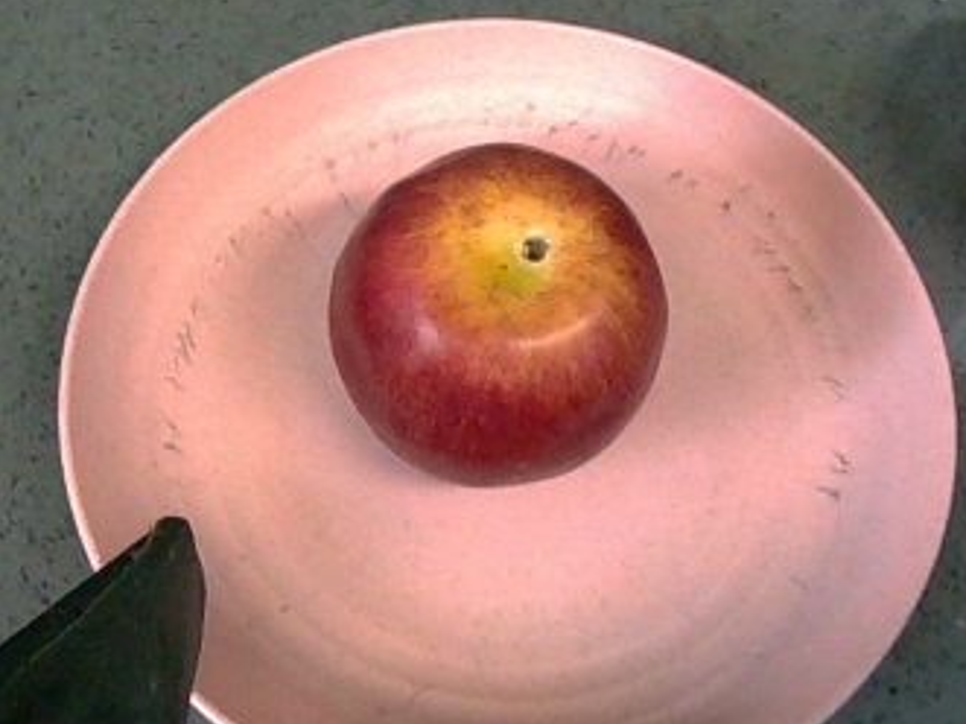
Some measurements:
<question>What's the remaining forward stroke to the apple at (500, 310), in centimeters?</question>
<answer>13</answer>
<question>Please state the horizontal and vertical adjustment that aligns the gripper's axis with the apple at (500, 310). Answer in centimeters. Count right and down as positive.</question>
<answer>(-2, 5)</answer>
